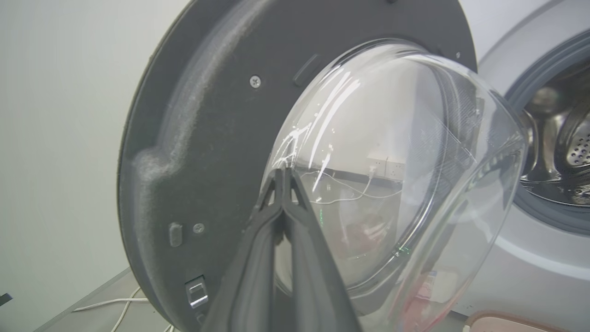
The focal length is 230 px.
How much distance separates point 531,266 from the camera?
39.6 centimetres

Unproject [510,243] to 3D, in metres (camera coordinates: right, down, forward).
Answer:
(0.426, 0.162, 0.416)

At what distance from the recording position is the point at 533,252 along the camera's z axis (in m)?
0.398

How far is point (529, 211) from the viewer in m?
0.386

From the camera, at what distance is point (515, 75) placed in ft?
1.102

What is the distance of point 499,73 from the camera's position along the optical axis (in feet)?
1.133

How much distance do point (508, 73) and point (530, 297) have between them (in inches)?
17.31

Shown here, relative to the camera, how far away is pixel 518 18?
0.293 metres

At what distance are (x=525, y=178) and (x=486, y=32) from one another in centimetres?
26.4

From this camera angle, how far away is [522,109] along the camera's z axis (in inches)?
13.60

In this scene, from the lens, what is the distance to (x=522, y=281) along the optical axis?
0.414 m

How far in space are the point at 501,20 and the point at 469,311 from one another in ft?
1.971

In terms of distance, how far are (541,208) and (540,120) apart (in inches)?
6.33

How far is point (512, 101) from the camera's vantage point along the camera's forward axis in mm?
348

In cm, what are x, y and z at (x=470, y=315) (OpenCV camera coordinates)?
(41.9, 36.3, 50.1)

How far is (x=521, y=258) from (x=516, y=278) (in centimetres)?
4.9

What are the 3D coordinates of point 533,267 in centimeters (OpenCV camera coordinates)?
(45.6, 20.2, 39.4)
